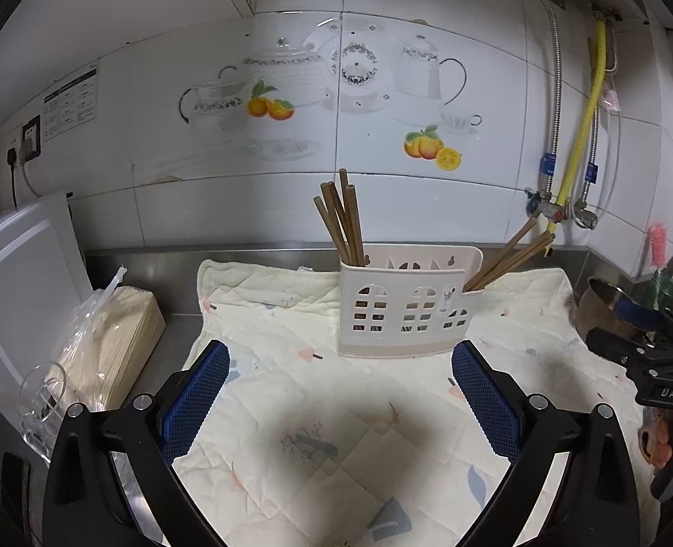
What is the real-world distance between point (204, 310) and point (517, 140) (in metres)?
0.599

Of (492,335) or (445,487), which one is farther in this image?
(492,335)

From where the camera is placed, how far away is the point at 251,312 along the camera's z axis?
410 mm

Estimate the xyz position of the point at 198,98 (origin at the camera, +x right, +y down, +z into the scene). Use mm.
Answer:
(-197, -246, 299)

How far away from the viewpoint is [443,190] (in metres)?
0.407

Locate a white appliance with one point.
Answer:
(23, 262)

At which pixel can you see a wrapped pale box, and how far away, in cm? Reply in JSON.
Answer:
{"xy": [112, 334], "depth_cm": 28.7}

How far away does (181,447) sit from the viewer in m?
0.064

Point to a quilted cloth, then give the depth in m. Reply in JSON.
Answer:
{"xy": [319, 446], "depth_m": 0.251}

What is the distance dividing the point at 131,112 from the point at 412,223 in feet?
1.618

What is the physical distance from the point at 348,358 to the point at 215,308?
21.4 centimetres

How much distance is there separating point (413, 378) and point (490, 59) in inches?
19.93

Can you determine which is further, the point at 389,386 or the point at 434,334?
the point at 434,334

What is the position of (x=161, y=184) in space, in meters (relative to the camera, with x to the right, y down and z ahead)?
(-0.272, -0.136, 0.353)

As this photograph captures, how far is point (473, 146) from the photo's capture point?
372mm

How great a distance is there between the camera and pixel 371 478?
218 millimetres

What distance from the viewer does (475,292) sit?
328 millimetres

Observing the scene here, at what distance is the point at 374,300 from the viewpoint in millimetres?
323

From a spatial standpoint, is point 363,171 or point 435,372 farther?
point 363,171

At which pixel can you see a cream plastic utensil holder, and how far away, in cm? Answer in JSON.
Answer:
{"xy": [406, 312], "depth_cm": 33.1}

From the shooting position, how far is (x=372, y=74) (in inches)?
12.24
